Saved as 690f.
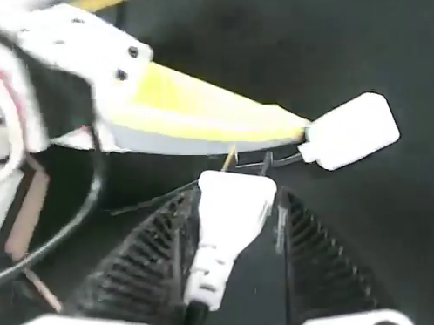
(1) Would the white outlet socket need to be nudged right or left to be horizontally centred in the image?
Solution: left
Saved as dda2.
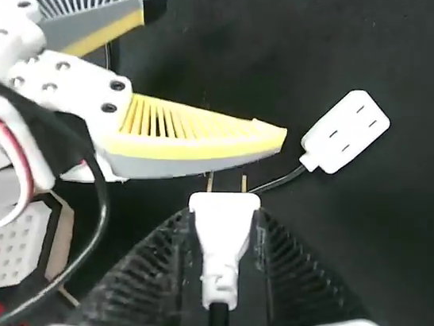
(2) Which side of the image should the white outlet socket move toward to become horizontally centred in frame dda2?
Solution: left
